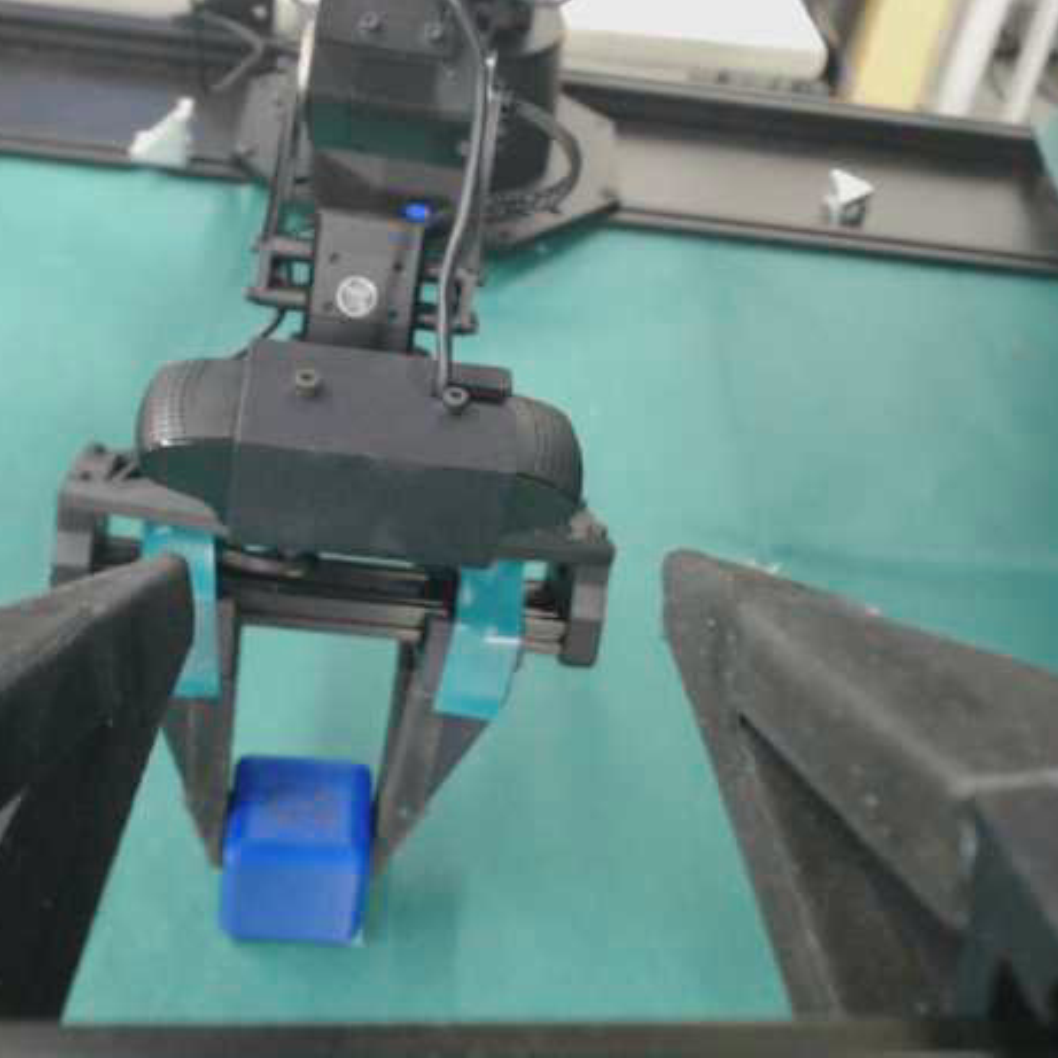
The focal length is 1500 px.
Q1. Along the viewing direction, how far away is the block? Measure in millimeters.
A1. 413

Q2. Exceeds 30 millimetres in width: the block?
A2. yes

